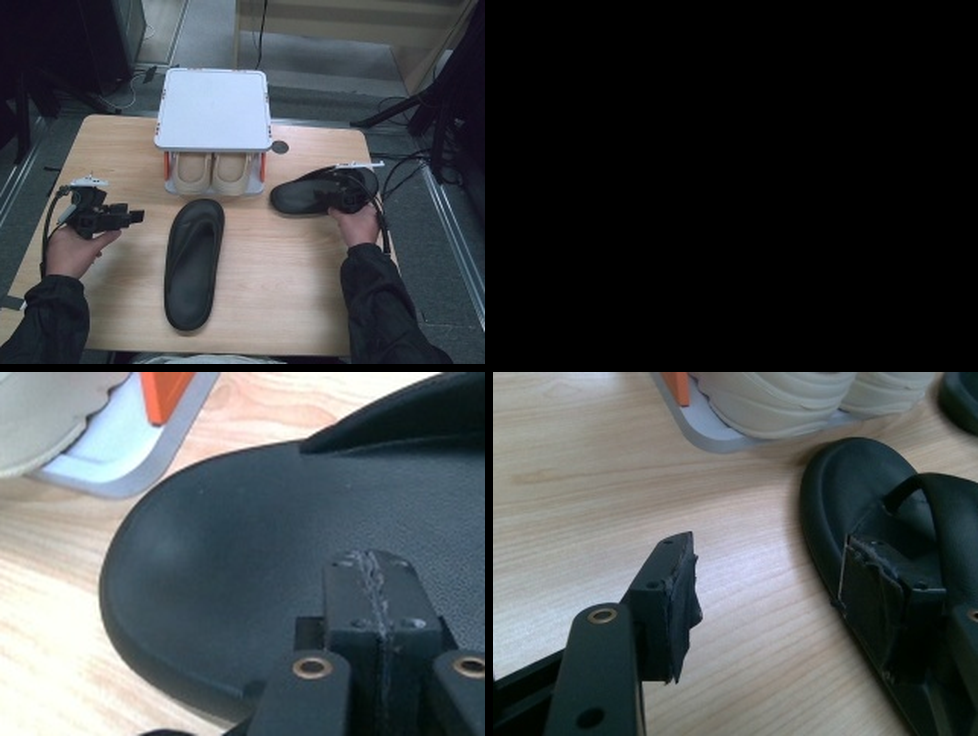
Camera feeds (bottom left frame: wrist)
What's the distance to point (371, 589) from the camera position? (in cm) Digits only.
9.0
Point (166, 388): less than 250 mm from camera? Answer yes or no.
Yes
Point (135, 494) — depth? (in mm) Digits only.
211
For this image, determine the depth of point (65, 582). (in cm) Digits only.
20.7
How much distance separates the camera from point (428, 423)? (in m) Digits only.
0.156
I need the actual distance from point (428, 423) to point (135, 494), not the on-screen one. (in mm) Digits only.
122
